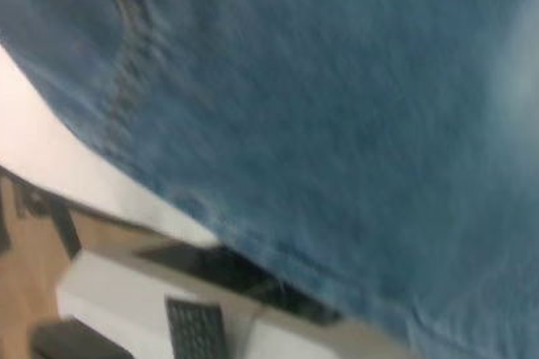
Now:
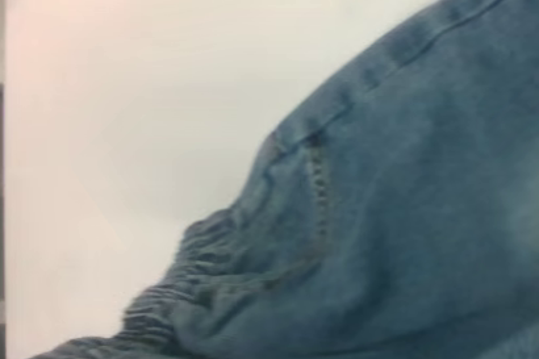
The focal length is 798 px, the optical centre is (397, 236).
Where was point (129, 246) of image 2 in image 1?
out of view
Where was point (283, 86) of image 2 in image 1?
out of view
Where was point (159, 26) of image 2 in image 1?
out of view
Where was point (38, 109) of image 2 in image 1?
out of view
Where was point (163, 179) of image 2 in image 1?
out of view
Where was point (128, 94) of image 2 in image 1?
out of view
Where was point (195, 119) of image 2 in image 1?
out of view
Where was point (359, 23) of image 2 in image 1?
out of view
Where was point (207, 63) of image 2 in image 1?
out of view
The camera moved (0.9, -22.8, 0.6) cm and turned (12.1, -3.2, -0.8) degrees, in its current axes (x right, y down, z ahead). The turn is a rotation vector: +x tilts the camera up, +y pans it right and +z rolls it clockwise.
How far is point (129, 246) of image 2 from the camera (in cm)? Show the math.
Same point in image 1: out of view, so can't triangulate
Estimated depth ~ 60.1 cm
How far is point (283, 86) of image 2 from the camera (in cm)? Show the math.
Same point in image 1: out of view, so can't triangulate
Estimated depth ~ 46.3 cm
